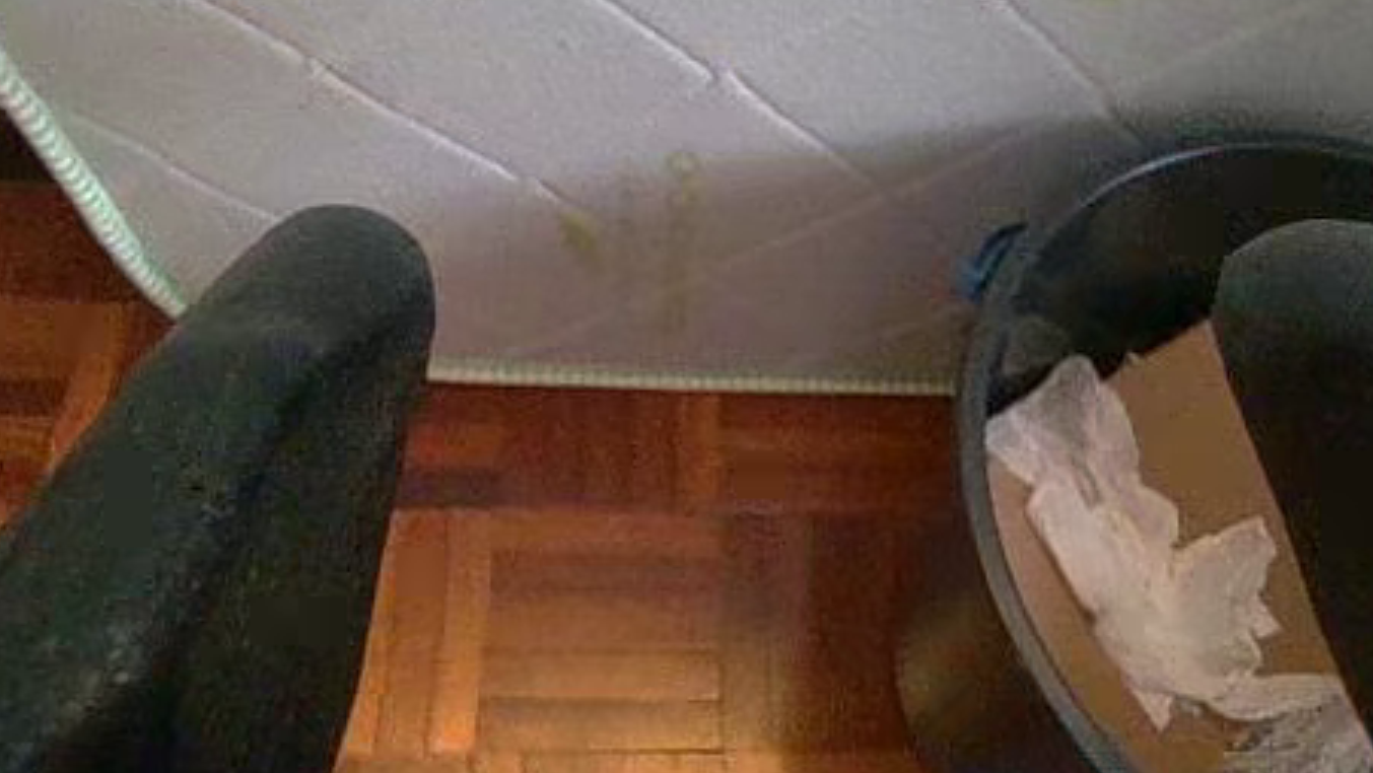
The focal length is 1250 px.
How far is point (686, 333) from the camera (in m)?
0.663
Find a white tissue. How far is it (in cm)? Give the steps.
Location: (1179, 616)
Edges: (1056, 366), (1259, 716)
Size in the image = √((1259 − 1056)² + (716 − 366)²) = 405 px
Physical size ≈ 16.8 cm
Depth = focal length × physical size ÷ size in the image = 1250 × 16.8 ÷ 405 = 51.9 cm
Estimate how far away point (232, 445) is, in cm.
6.7
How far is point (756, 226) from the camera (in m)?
0.569
